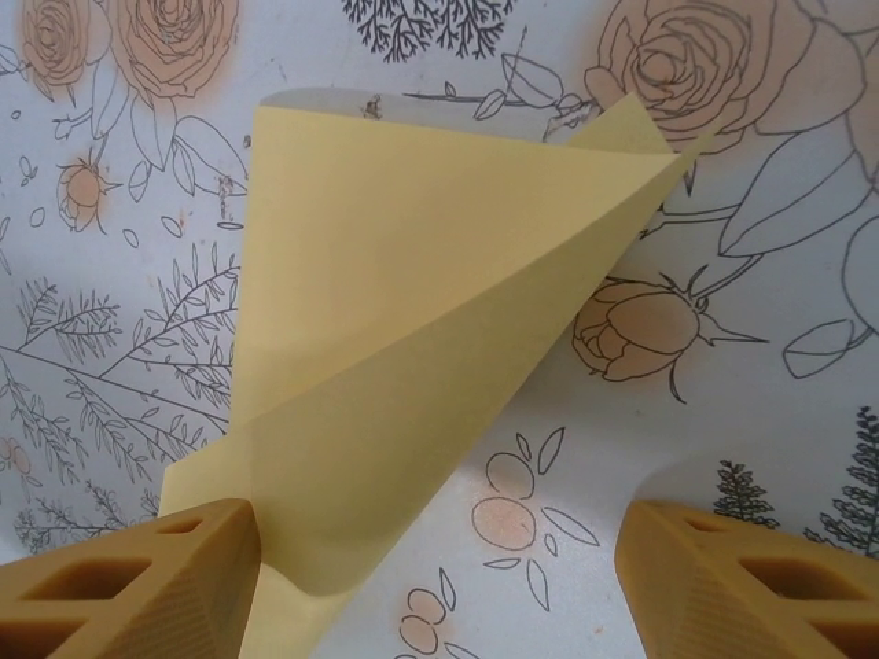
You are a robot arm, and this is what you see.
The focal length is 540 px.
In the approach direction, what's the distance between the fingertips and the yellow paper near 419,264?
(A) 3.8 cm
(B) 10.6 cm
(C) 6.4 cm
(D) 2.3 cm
D
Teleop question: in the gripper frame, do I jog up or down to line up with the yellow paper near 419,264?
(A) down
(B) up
B
